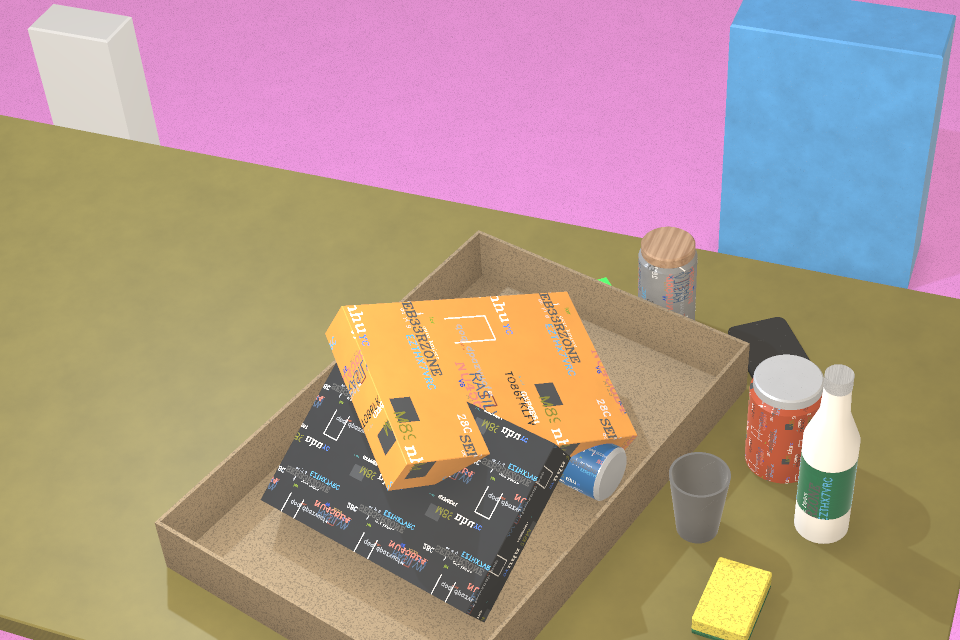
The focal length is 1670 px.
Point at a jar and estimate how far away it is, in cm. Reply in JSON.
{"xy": [781, 415], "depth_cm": 183.9}
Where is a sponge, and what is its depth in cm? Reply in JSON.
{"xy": [731, 601], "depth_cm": 176.4}
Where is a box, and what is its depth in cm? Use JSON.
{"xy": [479, 365], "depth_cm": 186.5}
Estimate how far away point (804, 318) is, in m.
2.124
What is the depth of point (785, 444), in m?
1.867
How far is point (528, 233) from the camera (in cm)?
228.1
